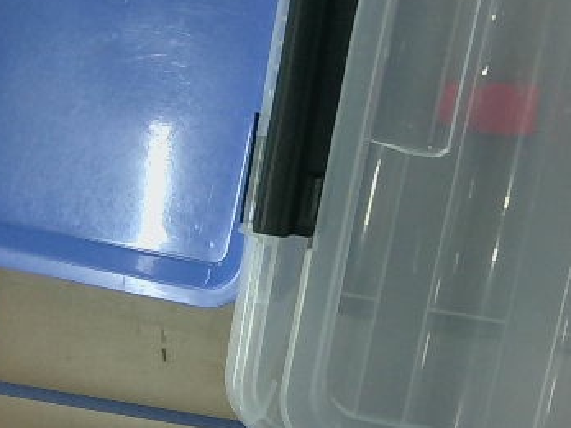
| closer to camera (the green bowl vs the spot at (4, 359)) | no green bowl in view |
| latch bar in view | yes |
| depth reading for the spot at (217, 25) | 20.1 inches |
